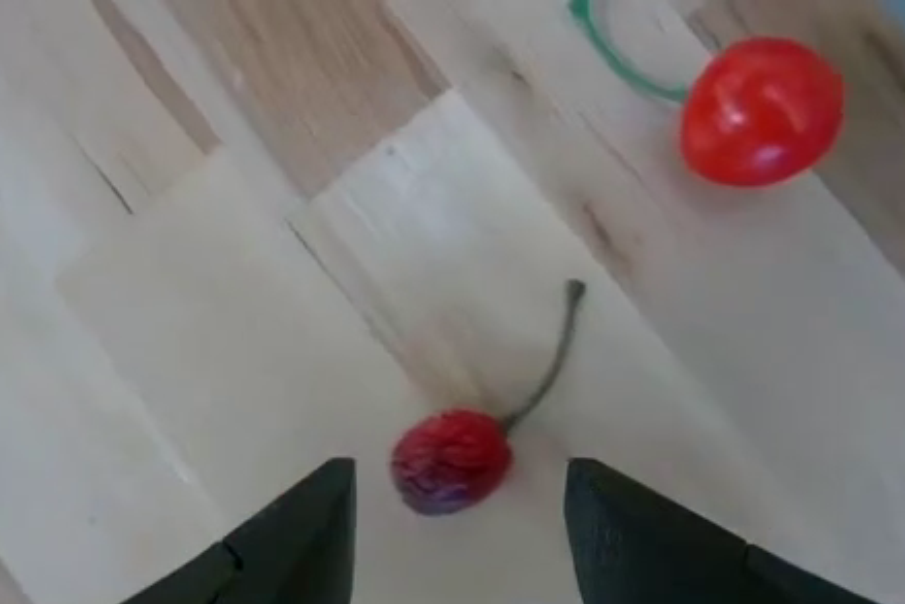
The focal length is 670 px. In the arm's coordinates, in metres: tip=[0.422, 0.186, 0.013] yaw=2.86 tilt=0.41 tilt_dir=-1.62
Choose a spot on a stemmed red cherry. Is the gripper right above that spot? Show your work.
Stemmed red cherry: pixel (454, 458)
Going straight down, the gripper lands at: (475, 486)
Offset right in the image ≈ -0.003 m
Offset up in the image ≈ 0.004 m
Image right, in the arm's axes = (cos(yaw), sin(yaw)) = (cos(2.86), sin(2.86)) = (-0.961, 0.278)
Image up, in the arm's axes = (-sin(yaw), cos(yaw)) = (-0.278, -0.961)
Move = offset right × image right + offset up × image up = -0.003 × (-0.961, 0.278) + 0.004 × (-0.278, -0.961) = (0.002, -0.005) m
Target = tip + move = (0.422, 0.186) + (0.002, -0.005) = (0.424, 0.181) m
Length of the move = √(0.002² + (-0.005)²) = 0.005 m
Lined up (within 0.02 m)? 0.005 < 0.02, so yes
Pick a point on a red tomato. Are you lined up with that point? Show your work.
Red tomato: pixel (759, 110)
Going straight down, the gripper lands at: (475, 486)
Offset right in the image ≈ 0.047 m
Offset up in the image ≈ 0.063 m
Image right, in the arm's axes = (cos(yaw), sin(yaw)) = (cos(2.86), sin(2.86)) = (-0.961, 0.278)
Image up, in the arm's axes = (-sin(yaw), cos(yaw)) = (-0.278, -0.961)
Move = offset right × image right + offset up × image up = 0.047 × (-0.961, 0.278) + 0.063 × (-0.278, -0.961) = (-0.063, -0.047) m
Target = tip + move = (0.422, 0.186) + (-0.063, -0.047) = (0.359, 0.139) m
Length of the move = √((-0.063)² + (-0.047)²) = 0.079 m
Lined up (within 0.02 m)? 0.079 ≥ 0.02, so no
